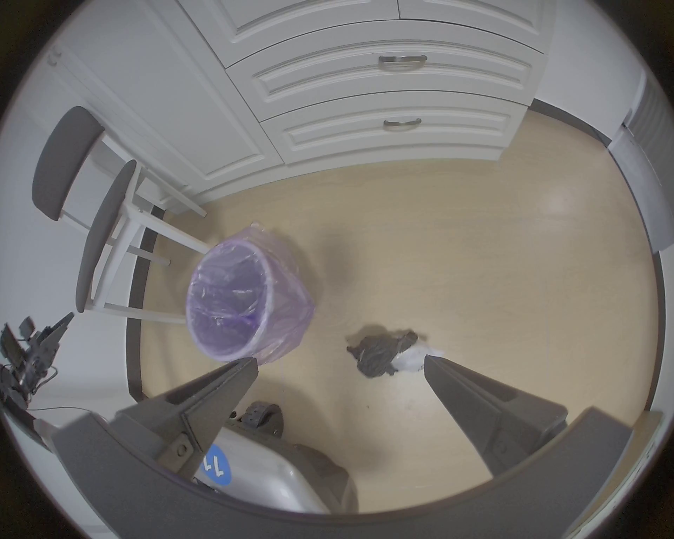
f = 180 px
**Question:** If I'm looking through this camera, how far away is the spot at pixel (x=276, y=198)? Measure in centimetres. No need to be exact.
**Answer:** 65

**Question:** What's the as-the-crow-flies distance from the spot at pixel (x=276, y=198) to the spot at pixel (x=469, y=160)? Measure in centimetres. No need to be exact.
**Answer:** 75

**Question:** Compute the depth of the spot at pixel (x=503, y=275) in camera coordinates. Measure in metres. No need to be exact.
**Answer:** 0.41

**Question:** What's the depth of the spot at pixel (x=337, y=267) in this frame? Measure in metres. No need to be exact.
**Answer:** 0.53

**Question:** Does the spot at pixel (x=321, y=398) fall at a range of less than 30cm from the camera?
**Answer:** No.

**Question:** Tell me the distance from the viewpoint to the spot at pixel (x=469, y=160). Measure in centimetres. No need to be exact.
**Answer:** 51

